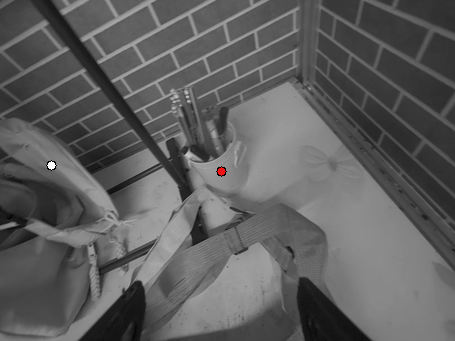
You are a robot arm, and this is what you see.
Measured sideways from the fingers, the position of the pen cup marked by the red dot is seven millimetres right.
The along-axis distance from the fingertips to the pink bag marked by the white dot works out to two hundred forty-six millimetres.
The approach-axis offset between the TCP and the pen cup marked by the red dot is two hundred thirty-nine millimetres.
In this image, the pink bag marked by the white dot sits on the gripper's left.
